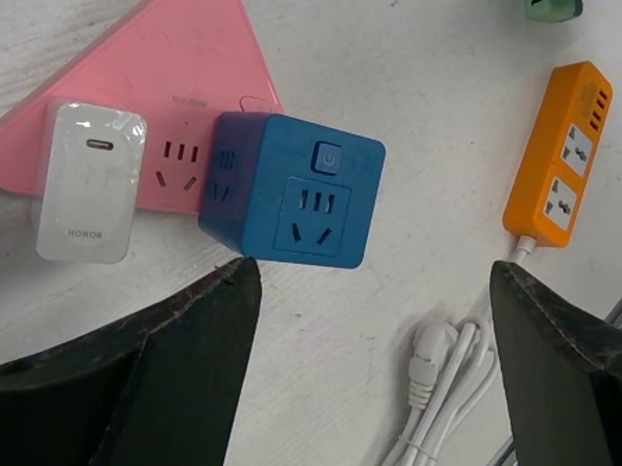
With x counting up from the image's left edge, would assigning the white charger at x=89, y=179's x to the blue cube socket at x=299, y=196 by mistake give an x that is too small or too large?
too small
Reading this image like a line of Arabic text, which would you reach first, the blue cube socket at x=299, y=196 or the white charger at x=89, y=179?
the blue cube socket
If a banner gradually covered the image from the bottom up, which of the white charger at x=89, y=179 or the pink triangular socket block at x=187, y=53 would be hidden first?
the white charger
